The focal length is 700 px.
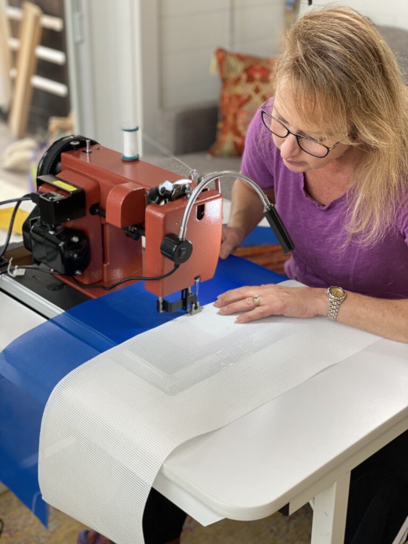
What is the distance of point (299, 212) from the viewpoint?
5.38 ft

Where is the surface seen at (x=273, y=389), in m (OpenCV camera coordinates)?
(0.12, 0.20, 1.19)

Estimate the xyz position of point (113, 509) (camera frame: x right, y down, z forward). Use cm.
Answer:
(-14, 38, 111)

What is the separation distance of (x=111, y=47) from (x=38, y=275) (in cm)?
234

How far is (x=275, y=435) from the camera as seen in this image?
1087 mm

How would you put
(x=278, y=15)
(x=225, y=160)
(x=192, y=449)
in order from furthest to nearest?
(x=278, y=15) > (x=225, y=160) > (x=192, y=449)

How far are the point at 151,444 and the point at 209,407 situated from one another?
0.40 ft

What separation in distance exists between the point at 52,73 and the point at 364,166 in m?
3.26

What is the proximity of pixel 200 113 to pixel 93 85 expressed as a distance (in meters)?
0.62

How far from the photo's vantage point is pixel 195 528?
1908 millimetres

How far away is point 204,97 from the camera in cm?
382

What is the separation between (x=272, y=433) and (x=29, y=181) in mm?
2865

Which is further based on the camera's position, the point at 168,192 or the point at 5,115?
the point at 5,115

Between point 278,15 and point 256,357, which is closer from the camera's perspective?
point 256,357

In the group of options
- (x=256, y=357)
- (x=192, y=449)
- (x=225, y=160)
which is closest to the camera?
(x=192, y=449)

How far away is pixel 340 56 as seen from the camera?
1234 mm

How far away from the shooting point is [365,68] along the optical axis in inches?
49.1

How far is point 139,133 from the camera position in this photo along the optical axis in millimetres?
3576

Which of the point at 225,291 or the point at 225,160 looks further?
the point at 225,160

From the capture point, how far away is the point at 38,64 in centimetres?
429

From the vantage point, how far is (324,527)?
1.16 metres

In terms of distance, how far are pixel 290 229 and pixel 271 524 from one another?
2.75 feet

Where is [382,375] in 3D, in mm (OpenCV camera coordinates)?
(317, 184, 1243)
